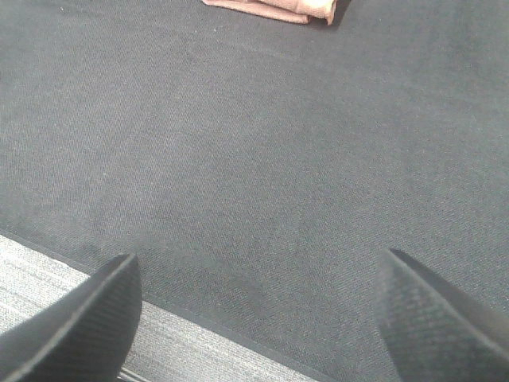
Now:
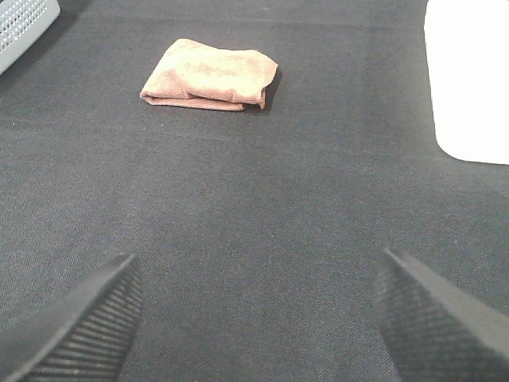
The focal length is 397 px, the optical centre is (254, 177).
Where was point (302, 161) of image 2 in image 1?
[365, 94]
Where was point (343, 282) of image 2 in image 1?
[386, 236]
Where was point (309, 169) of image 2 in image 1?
[371, 105]
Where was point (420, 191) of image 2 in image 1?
[495, 149]
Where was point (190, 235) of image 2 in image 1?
[231, 158]
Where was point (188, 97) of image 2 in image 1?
[248, 0]
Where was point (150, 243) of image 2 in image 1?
[189, 161]
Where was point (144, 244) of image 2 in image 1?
[183, 161]
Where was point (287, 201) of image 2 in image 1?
[340, 138]
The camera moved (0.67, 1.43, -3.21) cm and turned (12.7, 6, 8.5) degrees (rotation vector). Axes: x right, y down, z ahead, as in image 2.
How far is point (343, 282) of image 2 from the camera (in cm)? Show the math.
Same point in image 1: (386, 236)
Lens distortion: small
With the camera's turn undone = (386, 236) rotated by (-12.7, -6, -8.5) degrees = (361, 309)
Disparity in y = 309 − 282 = 27 px
Pixels from centre = 309 − 177 = 132 px
Depth = (focal length × move down − pixels from centre × move ahead) / disparity = (397 × 1.43 − 132 × (-3.21)) / 27 = (567.71 − (-423.72)) / 27 = 991.43 / 27 = 36.7 cm
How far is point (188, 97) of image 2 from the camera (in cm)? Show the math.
Same point in image 1: (248, 0)
Lens distortion: small
With the camera's turn undone = (248, 0) rotated by (-12.7, -6, -8.5) degrees = (190, 102)
Disparity in y = 102 − 97 = 5 px, too small to triangulate
Estimated depth ≈ 54.7 cm
